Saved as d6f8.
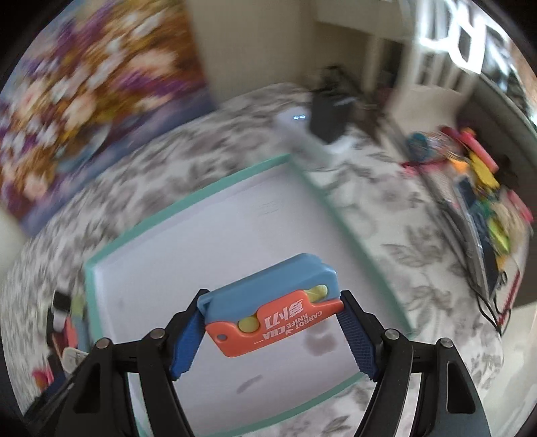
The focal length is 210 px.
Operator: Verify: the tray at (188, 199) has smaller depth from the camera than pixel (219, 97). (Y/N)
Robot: Y
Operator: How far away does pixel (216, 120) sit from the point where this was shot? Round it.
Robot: 13in
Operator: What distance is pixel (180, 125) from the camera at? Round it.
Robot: 13in
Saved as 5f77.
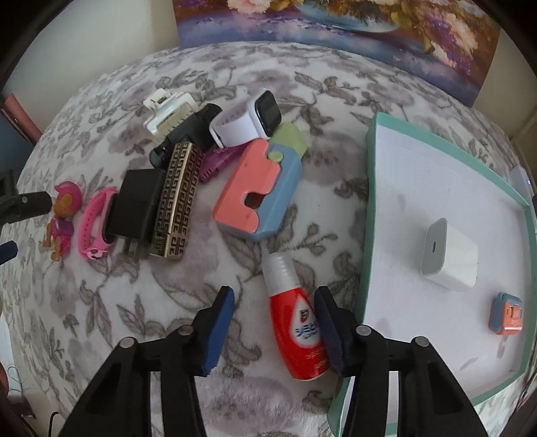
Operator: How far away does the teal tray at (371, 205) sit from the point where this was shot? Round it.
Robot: 5in
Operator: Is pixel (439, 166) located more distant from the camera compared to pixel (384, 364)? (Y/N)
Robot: Y
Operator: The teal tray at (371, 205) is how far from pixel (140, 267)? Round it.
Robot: 7in
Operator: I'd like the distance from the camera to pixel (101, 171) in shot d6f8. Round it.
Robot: 12in
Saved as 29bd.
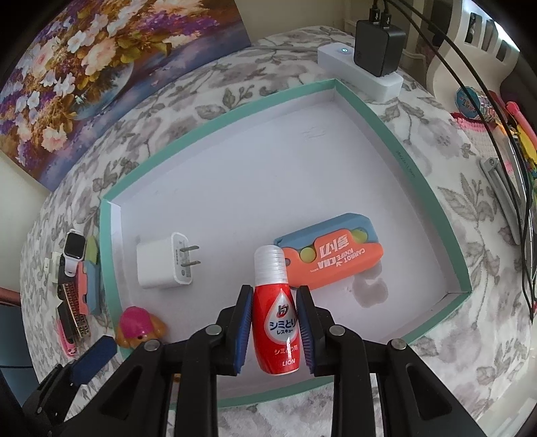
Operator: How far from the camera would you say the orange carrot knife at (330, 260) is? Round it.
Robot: 5in
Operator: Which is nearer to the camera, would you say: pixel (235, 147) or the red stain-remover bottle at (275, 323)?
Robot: the red stain-remover bottle at (275, 323)
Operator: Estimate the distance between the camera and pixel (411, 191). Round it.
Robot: 6in
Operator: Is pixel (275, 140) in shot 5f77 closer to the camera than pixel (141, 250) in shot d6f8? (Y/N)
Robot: Y
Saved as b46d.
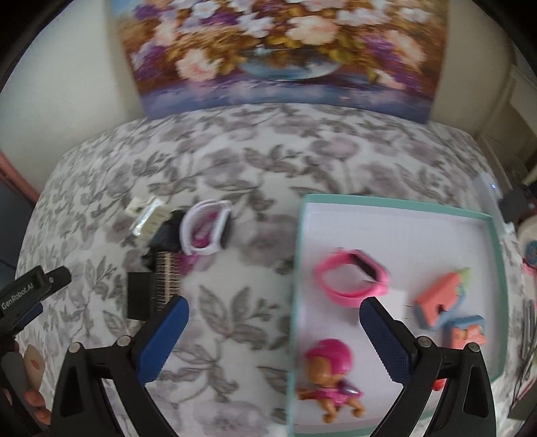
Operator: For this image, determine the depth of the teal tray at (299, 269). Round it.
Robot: 7in
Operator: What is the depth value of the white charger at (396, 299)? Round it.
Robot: 6in
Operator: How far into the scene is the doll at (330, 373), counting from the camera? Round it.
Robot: 5in
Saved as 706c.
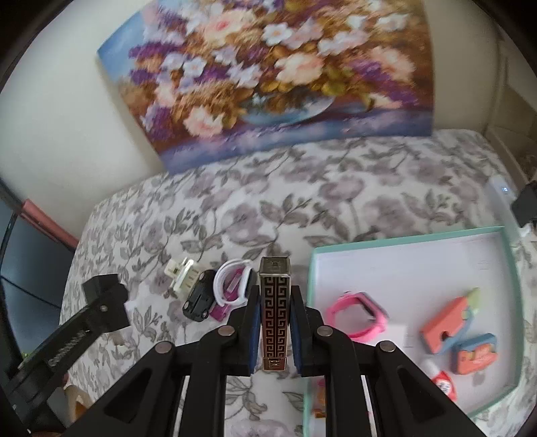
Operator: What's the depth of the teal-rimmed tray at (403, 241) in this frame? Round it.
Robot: 8in
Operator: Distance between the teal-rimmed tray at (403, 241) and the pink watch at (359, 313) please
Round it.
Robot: 4in
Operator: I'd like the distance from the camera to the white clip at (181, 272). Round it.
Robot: 10in
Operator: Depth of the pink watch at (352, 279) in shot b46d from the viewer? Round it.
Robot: 7in
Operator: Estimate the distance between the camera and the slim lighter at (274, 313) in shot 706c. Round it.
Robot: 4in
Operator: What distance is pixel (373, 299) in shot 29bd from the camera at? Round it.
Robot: 5in
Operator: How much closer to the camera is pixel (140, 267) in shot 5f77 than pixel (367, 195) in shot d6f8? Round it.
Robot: 4in
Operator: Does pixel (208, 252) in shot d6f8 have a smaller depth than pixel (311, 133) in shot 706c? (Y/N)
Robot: Y
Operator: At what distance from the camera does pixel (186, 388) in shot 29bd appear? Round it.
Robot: 2in
